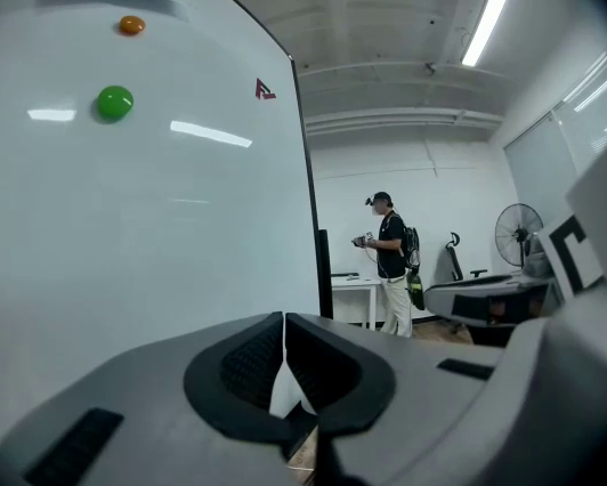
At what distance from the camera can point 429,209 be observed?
2223 mm

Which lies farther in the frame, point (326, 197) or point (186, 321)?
point (326, 197)

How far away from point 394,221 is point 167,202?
1.87 metres

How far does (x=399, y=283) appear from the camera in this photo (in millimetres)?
1735

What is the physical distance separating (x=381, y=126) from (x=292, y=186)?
2.56 m

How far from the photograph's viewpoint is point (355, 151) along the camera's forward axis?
2453mm

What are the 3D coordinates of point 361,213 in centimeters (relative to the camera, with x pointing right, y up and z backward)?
(83.2, 40.9, -241.5)

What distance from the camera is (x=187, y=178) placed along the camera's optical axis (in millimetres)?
131

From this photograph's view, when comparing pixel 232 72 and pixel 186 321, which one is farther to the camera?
pixel 232 72

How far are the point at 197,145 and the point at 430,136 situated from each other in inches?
136.21

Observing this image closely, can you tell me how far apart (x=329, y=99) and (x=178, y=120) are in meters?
3.05

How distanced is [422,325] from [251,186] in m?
2.92

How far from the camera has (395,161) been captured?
2336mm

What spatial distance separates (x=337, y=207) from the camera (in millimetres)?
2481

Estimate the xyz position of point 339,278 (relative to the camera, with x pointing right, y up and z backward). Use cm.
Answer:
(45.8, -45.9, -218.1)

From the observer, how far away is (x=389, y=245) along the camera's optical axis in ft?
5.41

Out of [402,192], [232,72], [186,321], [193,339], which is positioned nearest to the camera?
[193,339]

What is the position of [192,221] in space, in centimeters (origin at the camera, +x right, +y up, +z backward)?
(-10.0, 1.8, -13.5)

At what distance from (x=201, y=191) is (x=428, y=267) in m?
2.81

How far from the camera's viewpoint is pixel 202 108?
0.14m

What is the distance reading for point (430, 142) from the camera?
2228 millimetres

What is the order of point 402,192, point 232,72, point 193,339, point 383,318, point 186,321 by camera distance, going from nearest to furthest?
point 193,339 → point 186,321 → point 232,72 → point 383,318 → point 402,192

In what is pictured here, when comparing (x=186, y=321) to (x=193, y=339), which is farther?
(x=186, y=321)
